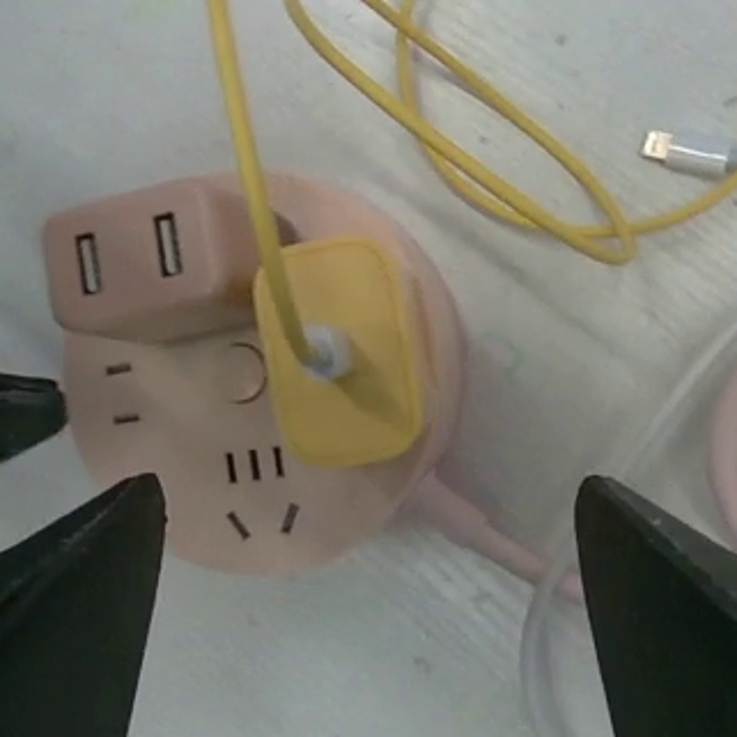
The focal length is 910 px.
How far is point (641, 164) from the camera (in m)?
0.221
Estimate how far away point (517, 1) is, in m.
0.227
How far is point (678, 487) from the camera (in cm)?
22.2
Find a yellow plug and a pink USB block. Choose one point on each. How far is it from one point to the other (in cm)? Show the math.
Yellow plug: at (354, 421), depth ~ 16.7 cm
Pink USB block: at (157, 262), depth ~ 17.5 cm
Difference across the image ~ 4.9 cm
Depth difference = 17.5 - 16.7 = 0.8 cm
Total distance = sqrt(difference across the image**2 + depth difference**2) = sqrt(4.9**2 + 0.8**2) = 5.0 cm
